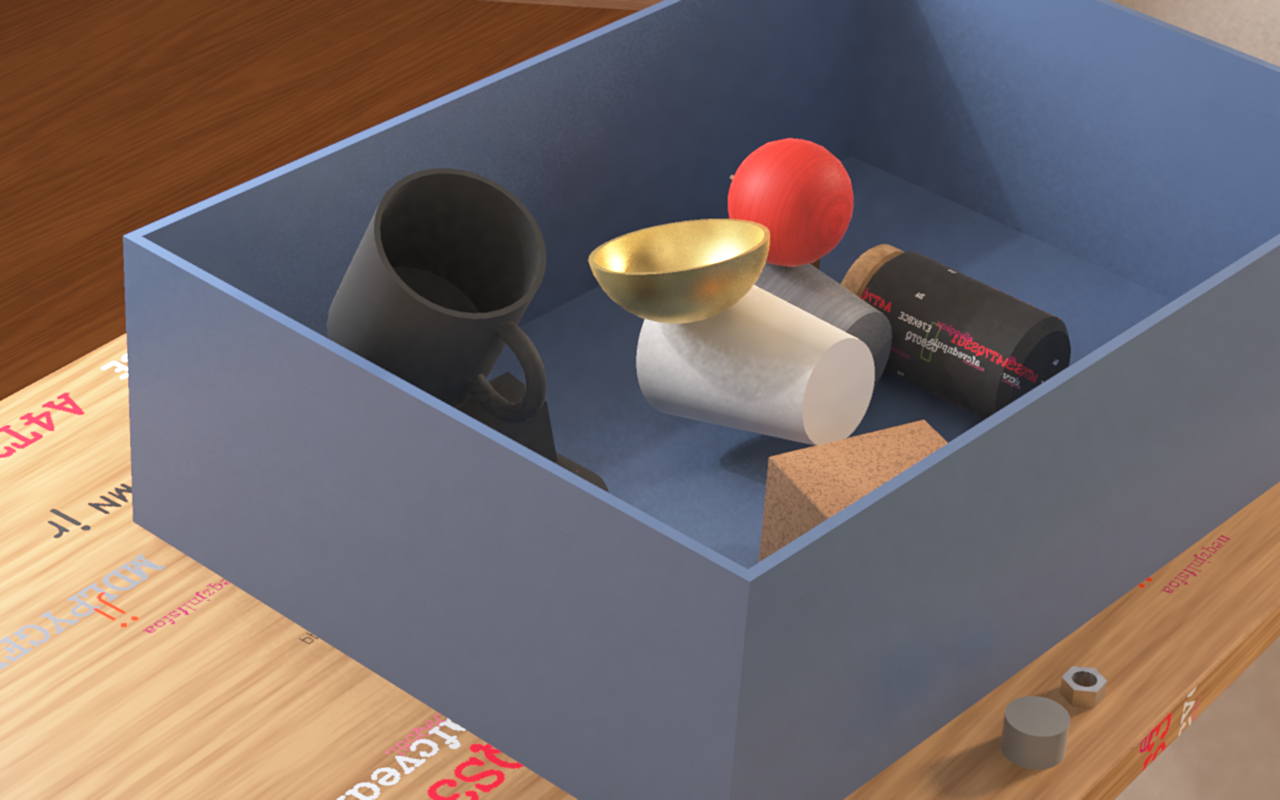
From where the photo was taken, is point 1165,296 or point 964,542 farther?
point 1165,296

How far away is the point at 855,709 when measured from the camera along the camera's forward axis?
1.446 metres

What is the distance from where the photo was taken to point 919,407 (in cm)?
176.3

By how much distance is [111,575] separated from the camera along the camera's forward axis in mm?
1590

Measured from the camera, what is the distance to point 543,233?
1.793m

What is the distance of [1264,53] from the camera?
2.151 meters

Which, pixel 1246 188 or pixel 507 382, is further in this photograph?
pixel 1246 188

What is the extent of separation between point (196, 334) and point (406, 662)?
7.45 inches

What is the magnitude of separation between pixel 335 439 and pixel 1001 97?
596 millimetres

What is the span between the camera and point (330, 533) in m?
1.516

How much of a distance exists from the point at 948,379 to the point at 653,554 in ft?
1.361

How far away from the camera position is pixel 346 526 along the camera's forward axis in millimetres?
1505

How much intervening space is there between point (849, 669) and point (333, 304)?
1.019 ft

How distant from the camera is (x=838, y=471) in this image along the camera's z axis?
5.160 feet

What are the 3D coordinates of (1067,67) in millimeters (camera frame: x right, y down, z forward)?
(254, -197, 1869)

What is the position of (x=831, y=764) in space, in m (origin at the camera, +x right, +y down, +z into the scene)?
(0.088, 0.168, 1.450)

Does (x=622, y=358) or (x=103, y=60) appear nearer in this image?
(x=622, y=358)
